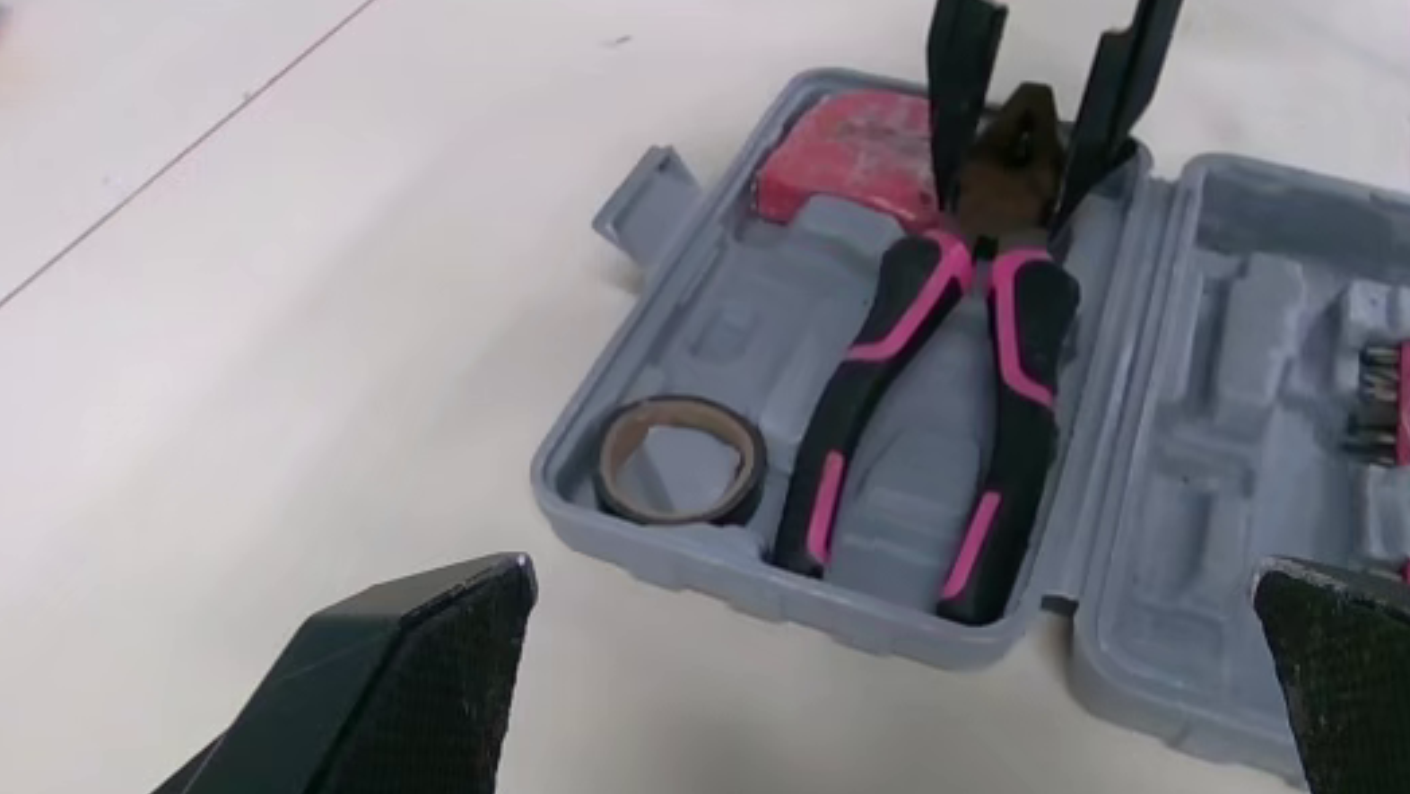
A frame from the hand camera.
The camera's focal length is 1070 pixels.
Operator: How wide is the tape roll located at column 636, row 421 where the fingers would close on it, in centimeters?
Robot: 4.0 cm.
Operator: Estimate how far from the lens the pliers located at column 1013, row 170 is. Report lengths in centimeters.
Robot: 28.0 cm.
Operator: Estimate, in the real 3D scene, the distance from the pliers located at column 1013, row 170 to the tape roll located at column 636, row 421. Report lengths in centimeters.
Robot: 11.9 cm.
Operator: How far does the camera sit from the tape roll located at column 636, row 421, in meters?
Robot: 0.265 m.
